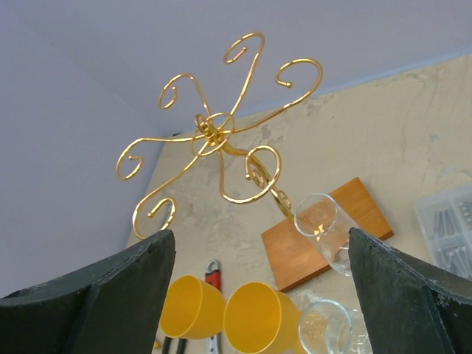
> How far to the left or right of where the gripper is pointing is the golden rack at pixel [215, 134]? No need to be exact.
5 centimeters to the left.
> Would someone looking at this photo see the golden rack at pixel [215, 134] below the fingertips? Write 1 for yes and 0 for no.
0.
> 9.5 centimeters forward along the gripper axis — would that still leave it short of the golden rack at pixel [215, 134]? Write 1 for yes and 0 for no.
1
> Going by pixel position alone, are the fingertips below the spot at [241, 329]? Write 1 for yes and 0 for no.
0.
